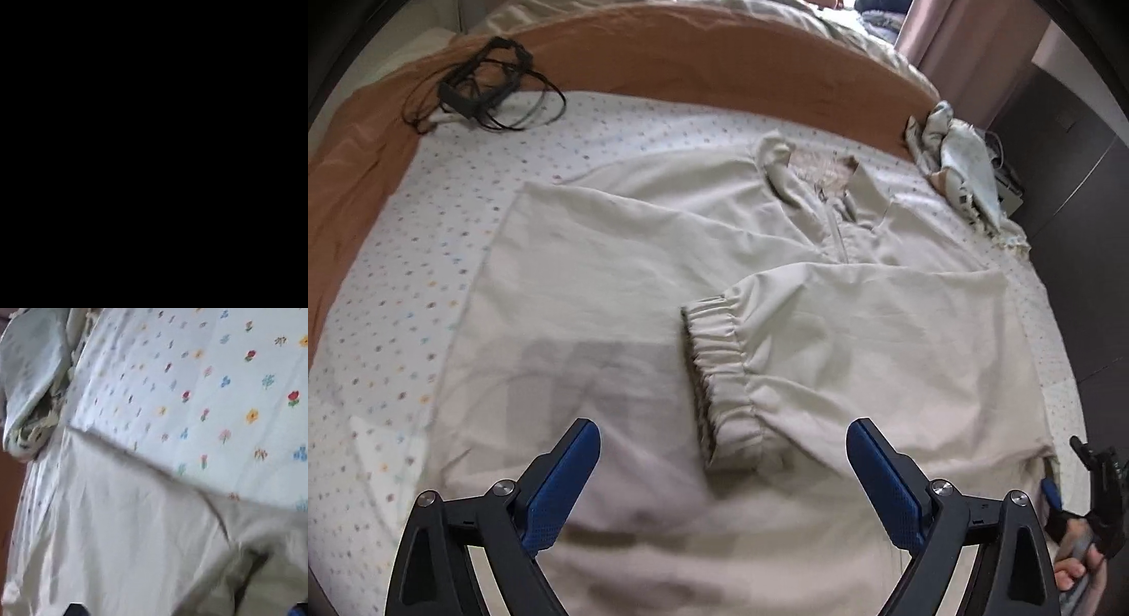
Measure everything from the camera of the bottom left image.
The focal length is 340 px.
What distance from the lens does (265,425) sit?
0.152 metres

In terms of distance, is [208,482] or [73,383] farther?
[73,383]

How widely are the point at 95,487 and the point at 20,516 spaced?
1.130 feet

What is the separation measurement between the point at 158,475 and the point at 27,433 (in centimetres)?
34.0

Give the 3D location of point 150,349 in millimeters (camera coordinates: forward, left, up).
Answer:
(282, 4, 97)

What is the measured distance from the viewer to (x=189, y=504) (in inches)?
6.64

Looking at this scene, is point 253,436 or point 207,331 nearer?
point 253,436

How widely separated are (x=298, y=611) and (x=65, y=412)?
1.284 feet

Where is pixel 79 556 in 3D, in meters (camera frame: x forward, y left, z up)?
(0.296, 0.068, -0.082)

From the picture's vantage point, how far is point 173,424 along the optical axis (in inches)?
8.62

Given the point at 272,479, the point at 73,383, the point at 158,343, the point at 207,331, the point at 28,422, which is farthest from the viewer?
the point at 28,422

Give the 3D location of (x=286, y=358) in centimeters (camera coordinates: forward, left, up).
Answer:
(15.3, -6.2, 5.2)

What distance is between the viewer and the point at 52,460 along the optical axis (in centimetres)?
44.6

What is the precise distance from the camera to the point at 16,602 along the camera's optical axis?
440mm

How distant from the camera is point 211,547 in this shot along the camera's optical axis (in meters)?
0.145

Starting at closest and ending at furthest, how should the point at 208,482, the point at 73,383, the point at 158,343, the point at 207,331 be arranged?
the point at 208,482, the point at 207,331, the point at 158,343, the point at 73,383

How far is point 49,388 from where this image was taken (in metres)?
0.462

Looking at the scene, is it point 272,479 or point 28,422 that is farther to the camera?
point 28,422

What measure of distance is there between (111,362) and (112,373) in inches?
0.59

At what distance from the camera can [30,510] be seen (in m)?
0.513

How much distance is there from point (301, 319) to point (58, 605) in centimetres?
32.9

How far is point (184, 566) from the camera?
163 millimetres

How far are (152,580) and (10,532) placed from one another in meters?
0.548
